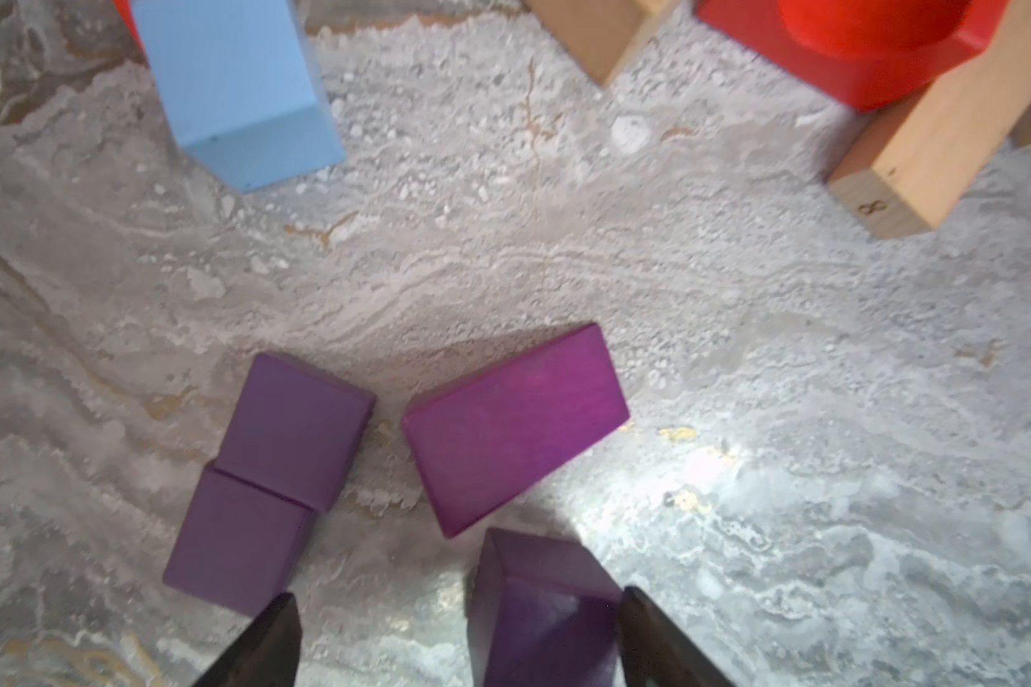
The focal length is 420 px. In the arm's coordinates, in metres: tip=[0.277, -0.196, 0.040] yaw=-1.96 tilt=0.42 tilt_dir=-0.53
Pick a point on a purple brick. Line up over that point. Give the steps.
Purple brick: pixel (504, 425)
Spot straight below the gripper: (454, 545)
Offset right in the picture ~ 0.011 m
Offset up in the picture ~ 0.036 m
Picture right, in the arm's axes = (cos(yaw), sin(yaw)) = (cos(-1.96), sin(-1.96)) = (-0.379, -0.925)
Picture up, in the arm's axes = (-sin(yaw), cos(yaw)) = (0.925, -0.379)
Move = offset right * picture right + offset up * picture up = 0.011 * (-0.379, -0.925) + 0.036 * (0.925, -0.379) = (0.029, -0.024) m
Goal = tip + move = (0.277, -0.196) + (0.029, -0.024) = (0.306, -0.220) m
Distance to move = sqrt(0.029**2 + (-0.024)**2) = 0.038 m
Lined up before moving (within 0.02 m)? 0.038 >= 0.02, so no
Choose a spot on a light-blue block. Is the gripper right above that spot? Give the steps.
Light-blue block: pixel (228, 51)
Spot straight below the gripper: (454, 545)
Offset right in the picture ~ -0.046 m
Offset up in the picture ~ 0.111 m
Picture right, in the arm's axes = (cos(yaw), sin(yaw)) = (cos(-1.96), sin(-1.96)) = (-0.379, -0.925)
Picture up, in the arm's axes = (-sin(yaw), cos(yaw)) = (0.925, -0.379)
Move = offset right * picture right + offset up * picture up = -0.046 * (-0.379, -0.925) + 0.111 * (0.925, -0.379) = (0.120, 0.000) m
Goal = tip + move = (0.277, -0.196) + (0.120, 0.000) = (0.397, -0.196) m
Distance to move = sqrt(0.120**2 + 0.000**2) = 0.120 m
Lined up (within 0.02 m)? 0.120 >= 0.02, so no
